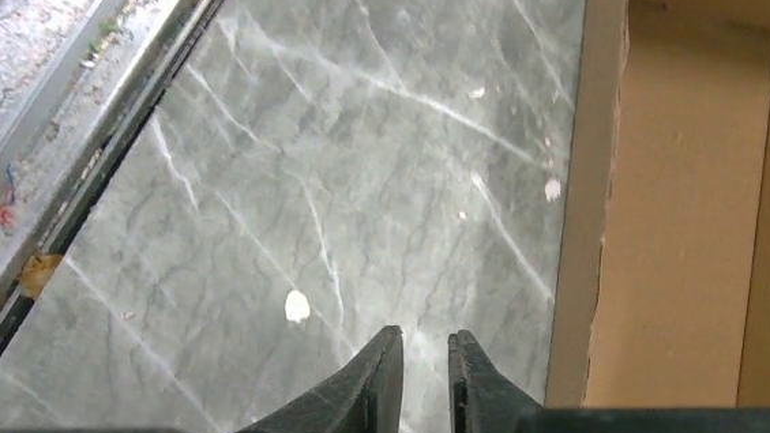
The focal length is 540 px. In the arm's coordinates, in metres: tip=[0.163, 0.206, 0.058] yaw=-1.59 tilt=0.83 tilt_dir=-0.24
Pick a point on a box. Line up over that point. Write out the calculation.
Box: at (716, 271)
Where the gripper would land: (405, 308)
Gap right in the image ≈ 0.135 m
Gap up in the image ≈ 0.012 m
Image right, in the arm's axes = (cos(yaw), sin(yaw)) = (cos(-1.59), sin(-1.59)) = (-0.019, -1.000)
Image up, in the arm's axes = (-sin(yaw), cos(yaw)) = (1.000, -0.019)
Move = gap right * image right + gap up * image up = 0.135 * (-0.019, -1.000) + 0.012 * (1.000, -0.019) = (0.009, -0.135) m
Target = tip + move = (0.163, 0.206) + (0.009, -0.135) = (0.172, 0.071) m
Length of the move = sqrt(0.009^2 + (-0.135)^2) = 0.135 m
Lined up before the move (within 0.02 m)? 0.135 >= 0.02, so no
